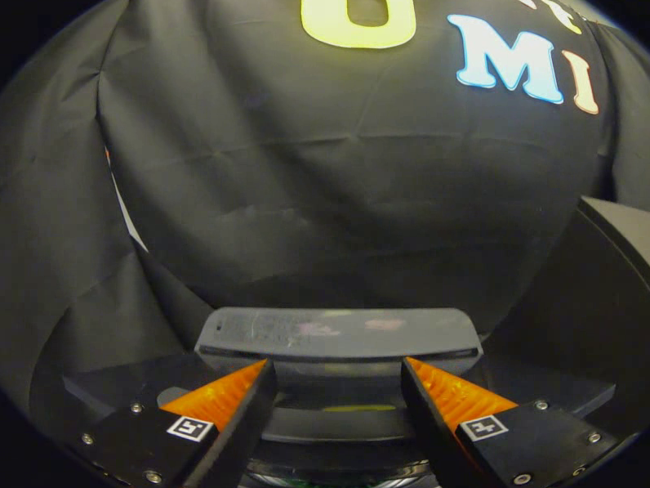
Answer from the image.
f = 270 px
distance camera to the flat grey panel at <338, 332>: 303 mm.
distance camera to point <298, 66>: 459 mm.
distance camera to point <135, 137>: 420 mm.
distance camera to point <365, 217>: 668 mm.
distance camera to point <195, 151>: 502 mm.
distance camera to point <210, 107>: 463 mm.
